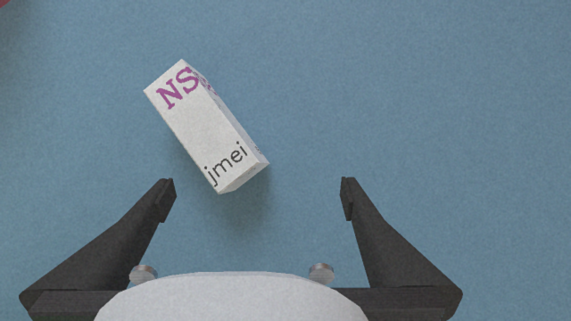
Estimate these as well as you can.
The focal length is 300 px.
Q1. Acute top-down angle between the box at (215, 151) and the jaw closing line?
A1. 53 deg

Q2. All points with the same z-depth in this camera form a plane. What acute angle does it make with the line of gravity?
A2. 84 deg

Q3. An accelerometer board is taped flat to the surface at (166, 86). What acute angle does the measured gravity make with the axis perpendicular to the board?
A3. 0 deg

